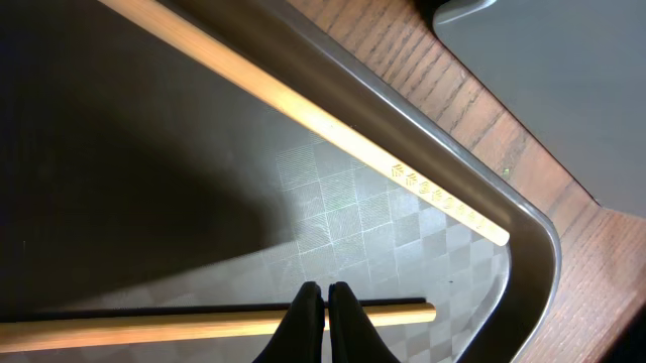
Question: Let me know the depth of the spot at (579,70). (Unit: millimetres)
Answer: The depth is 94mm.

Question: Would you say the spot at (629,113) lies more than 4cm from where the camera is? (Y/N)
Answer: Y

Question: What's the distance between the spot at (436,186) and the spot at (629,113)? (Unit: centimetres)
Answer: About 6cm, straight-line.

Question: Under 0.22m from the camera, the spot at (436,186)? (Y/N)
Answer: Y

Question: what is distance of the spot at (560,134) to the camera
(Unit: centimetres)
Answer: Estimated at 13cm.

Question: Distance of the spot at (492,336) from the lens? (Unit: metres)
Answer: About 0.16m from the camera.

